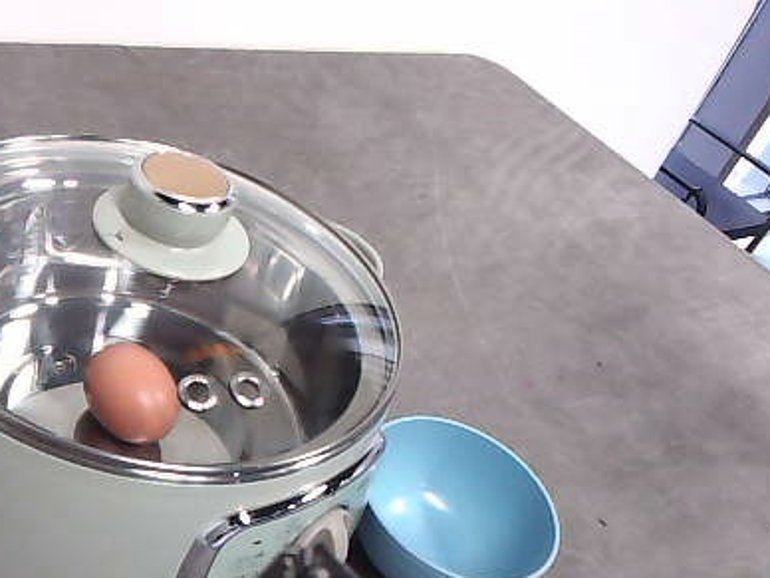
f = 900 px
<question>Comparing the lid with the brown egg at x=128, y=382, which is smaller in real life?</question>
<answer>The brown egg.</answer>
<question>Which way does the lid need to move, left or right, to be horizontally centred in the photo?</question>
<answer>Right.</answer>
<question>Direction in the image for moving the brown egg to the lid? Answer up or down.</question>
<answer>Up.</answer>
